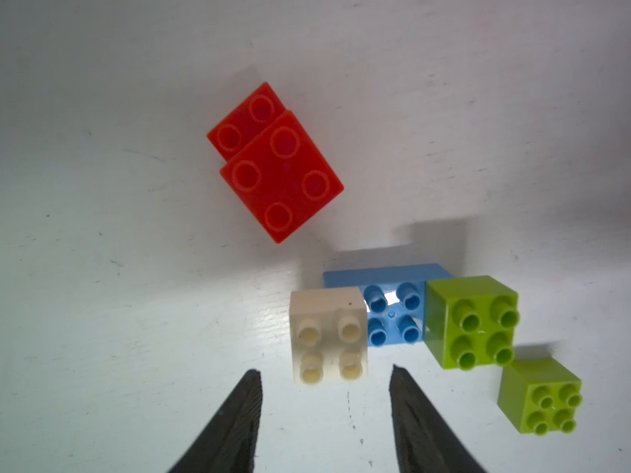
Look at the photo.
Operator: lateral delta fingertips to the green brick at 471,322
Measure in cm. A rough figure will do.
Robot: 6 right
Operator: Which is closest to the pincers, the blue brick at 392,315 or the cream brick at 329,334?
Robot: cream brick
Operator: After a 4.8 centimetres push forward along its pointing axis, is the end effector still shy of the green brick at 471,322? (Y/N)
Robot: N
